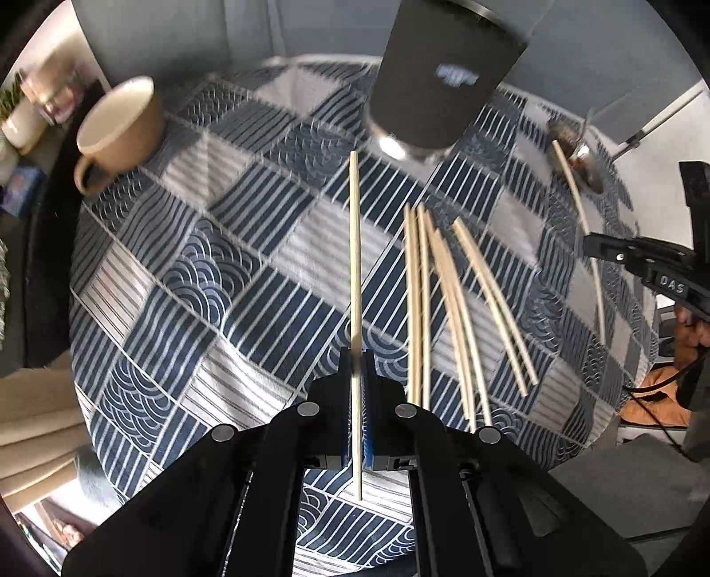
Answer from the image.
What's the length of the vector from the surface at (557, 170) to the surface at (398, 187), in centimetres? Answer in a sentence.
It comes to 28.3 cm.
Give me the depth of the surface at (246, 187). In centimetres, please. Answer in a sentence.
It's about 20.1 cm away.
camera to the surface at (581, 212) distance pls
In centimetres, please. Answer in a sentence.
The surface at (581, 212) sits about 28.7 cm away.
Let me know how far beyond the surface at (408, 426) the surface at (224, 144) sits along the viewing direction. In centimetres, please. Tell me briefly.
13.7 cm farther.
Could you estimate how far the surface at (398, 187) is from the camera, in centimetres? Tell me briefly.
Somewhere near 22.9 cm.
